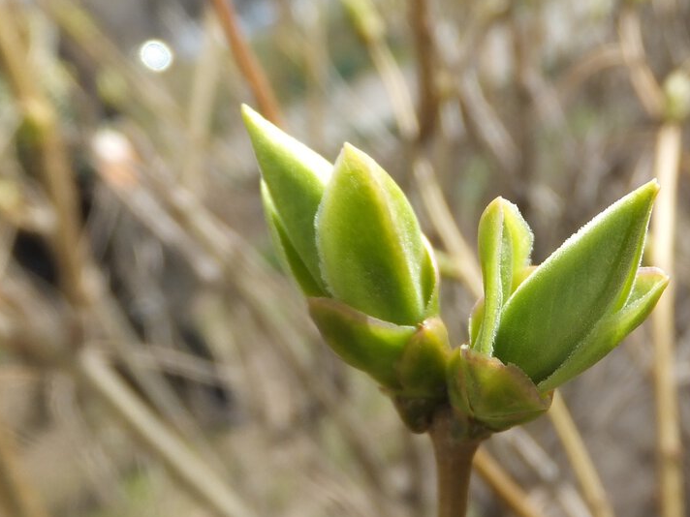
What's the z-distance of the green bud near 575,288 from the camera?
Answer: Its depth is about 105 mm.
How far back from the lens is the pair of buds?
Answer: 107 mm or so.
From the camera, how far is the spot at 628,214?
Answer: About 103 mm from the camera.
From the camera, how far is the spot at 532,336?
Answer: Close to 106 mm.
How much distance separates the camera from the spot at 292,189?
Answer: Close to 111 mm.
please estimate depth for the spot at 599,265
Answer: I'd estimate 104 mm.
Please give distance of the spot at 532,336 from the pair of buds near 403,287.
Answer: I get 11 mm.
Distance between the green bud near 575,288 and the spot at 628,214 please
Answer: Best guess: 7 mm.
